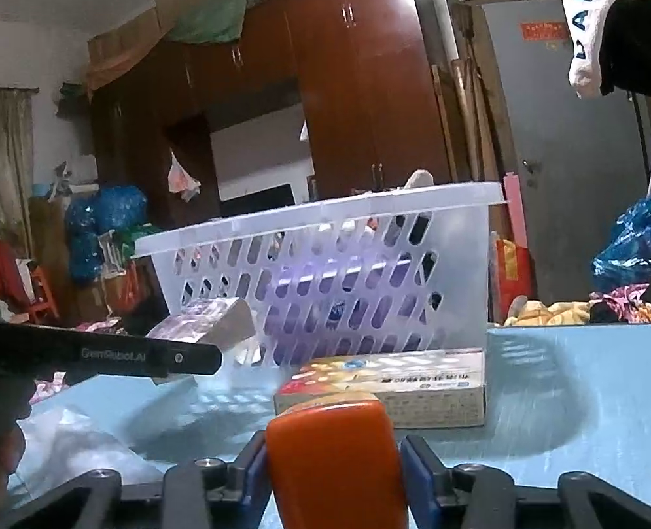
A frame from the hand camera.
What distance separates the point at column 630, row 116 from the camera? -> 2.268 m
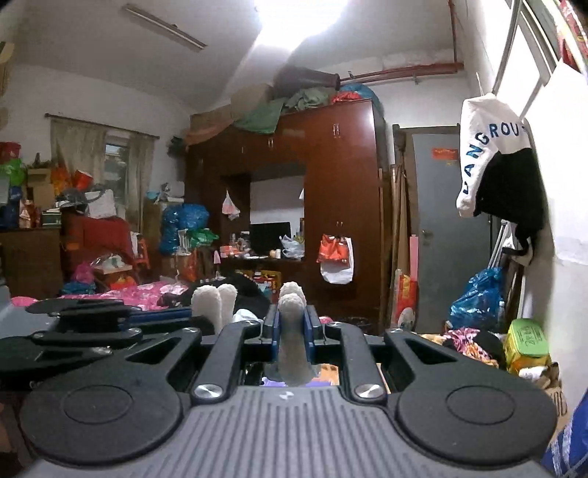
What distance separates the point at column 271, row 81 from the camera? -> 3.097 m
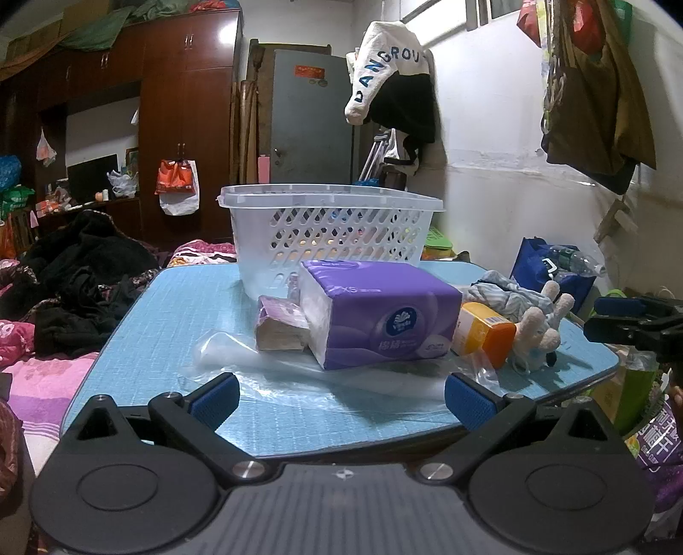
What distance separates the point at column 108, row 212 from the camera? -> 2.072 m
